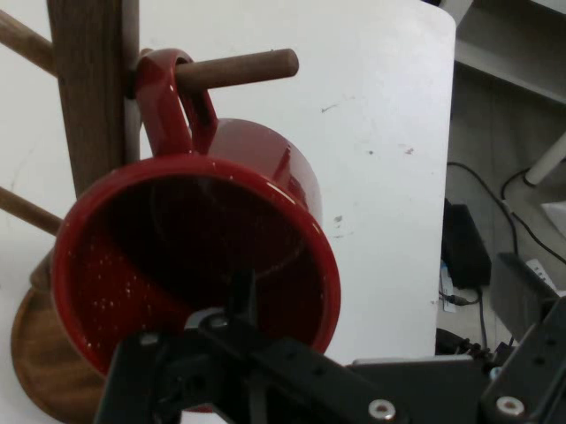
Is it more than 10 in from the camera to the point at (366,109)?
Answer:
Yes.
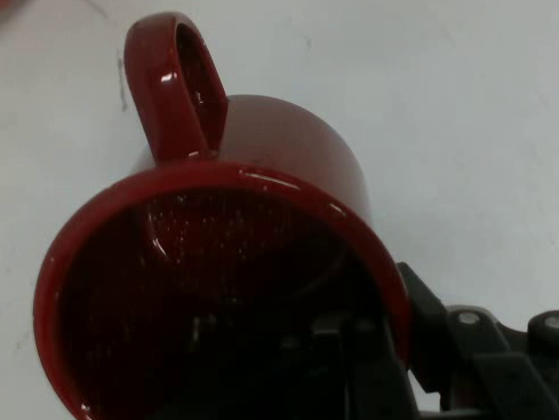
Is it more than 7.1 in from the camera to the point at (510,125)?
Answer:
Yes.
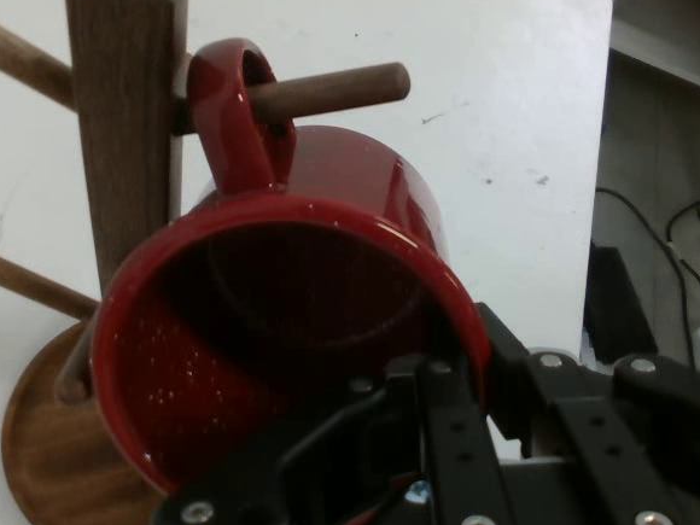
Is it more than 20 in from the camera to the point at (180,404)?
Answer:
No.
